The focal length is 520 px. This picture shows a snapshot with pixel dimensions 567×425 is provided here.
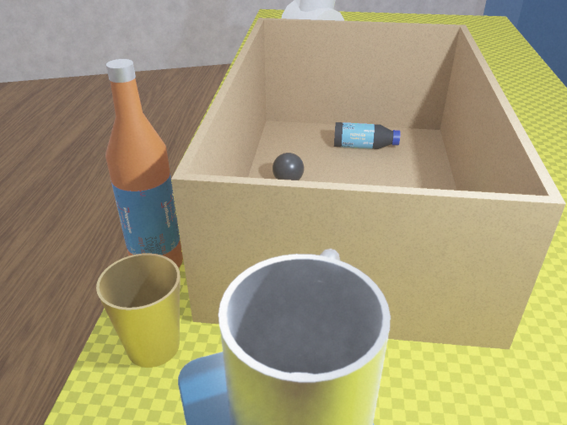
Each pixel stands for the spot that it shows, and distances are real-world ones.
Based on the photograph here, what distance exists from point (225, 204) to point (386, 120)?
0.650m

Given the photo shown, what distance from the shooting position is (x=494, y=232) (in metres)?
0.544

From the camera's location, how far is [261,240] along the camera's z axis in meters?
0.587

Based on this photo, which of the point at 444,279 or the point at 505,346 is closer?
the point at 444,279

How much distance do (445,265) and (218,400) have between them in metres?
0.358

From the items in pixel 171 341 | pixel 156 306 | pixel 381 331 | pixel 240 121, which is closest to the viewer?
pixel 381 331

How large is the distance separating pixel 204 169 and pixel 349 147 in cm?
46.6

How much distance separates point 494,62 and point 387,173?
2.321ft

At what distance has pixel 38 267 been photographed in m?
1.734

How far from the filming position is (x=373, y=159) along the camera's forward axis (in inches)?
39.89

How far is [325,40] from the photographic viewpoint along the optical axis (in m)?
1.033

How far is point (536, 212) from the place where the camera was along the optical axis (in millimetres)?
524

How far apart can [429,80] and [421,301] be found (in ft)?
1.946

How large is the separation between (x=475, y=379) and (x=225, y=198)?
14.10 inches

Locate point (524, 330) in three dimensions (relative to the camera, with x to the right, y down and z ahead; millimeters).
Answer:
(309, 151, 669)

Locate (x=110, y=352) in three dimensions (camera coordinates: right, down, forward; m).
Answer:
(-0.212, 0.171, 0.642)

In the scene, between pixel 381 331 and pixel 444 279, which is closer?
pixel 381 331

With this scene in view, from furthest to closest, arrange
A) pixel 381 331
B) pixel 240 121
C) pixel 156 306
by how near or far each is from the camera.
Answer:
1. pixel 240 121
2. pixel 156 306
3. pixel 381 331

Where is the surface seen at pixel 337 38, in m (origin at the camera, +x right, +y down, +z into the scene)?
(0.107, -0.343, 1.028)

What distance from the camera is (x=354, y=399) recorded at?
21.4 centimetres

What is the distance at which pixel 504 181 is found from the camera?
0.666 meters

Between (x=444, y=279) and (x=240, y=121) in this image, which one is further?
(x=240, y=121)

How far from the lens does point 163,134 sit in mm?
2499
